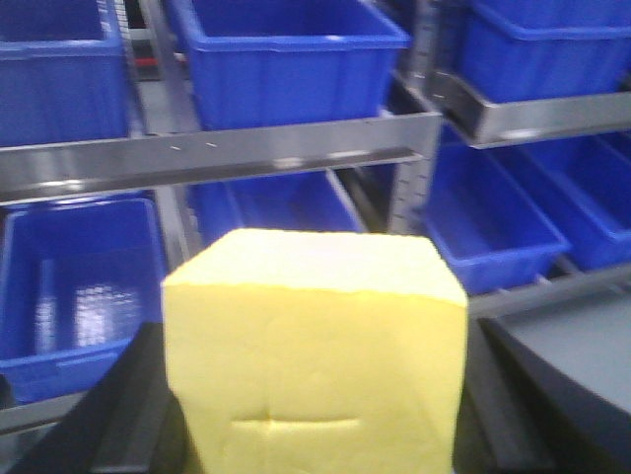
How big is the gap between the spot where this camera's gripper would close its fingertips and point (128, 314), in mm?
1270

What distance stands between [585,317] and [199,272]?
6.133ft

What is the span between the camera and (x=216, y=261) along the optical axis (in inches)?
3.66

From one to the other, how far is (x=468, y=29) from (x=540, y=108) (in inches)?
8.88

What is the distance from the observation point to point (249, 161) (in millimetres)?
920

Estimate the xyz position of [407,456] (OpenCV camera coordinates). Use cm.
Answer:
(1.7, 4.2, 8.8)

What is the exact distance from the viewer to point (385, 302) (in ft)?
0.27

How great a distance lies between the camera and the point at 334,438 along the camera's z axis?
0.288 ft

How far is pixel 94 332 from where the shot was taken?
4.073 feet

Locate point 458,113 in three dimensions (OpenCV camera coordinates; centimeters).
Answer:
(32.2, -23.8, 108.9)

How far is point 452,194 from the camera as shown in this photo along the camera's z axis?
1.78 meters

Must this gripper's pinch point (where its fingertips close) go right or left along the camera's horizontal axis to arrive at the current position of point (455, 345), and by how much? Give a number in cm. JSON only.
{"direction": "right", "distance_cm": 2.4}

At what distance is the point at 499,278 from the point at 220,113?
3.184ft

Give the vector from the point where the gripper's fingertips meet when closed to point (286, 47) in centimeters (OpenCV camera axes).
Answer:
(-4.4, -30.2, 65.4)

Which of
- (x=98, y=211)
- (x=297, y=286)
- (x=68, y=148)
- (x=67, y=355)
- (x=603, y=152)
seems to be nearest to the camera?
(x=297, y=286)

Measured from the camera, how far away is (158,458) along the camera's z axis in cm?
8.6

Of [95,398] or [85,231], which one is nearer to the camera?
[95,398]

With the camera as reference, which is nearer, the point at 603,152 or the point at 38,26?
the point at 38,26

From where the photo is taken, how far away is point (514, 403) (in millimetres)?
100

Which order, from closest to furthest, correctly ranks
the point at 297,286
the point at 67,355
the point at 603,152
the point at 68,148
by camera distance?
the point at 297,286, the point at 68,148, the point at 67,355, the point at 603,152

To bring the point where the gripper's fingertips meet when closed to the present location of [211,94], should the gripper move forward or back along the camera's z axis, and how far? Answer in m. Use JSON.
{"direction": "forward", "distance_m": 0.720}

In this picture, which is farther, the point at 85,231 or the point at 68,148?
the point at 85,231

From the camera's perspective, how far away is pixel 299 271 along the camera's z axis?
3.46 inches

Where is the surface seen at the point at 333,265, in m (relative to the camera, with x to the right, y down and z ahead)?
(0.004, 0.008, 0.092)

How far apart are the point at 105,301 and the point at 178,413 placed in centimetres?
132.9

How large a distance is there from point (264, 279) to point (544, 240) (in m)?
1.45

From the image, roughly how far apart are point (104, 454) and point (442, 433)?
0.06 metres
